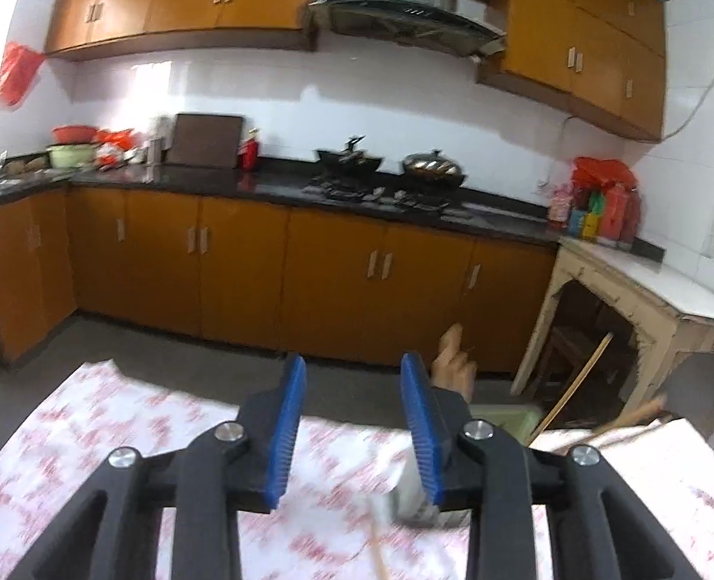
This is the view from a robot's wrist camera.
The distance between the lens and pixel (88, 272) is 1.45 m.
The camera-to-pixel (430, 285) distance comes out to 1.50 m.
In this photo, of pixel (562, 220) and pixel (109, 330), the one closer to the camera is pixel (109, 330).
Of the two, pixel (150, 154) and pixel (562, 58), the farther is pixel (150, 154).
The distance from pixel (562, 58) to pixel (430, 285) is 1.31 m.
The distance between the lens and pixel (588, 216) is 1.73 m.
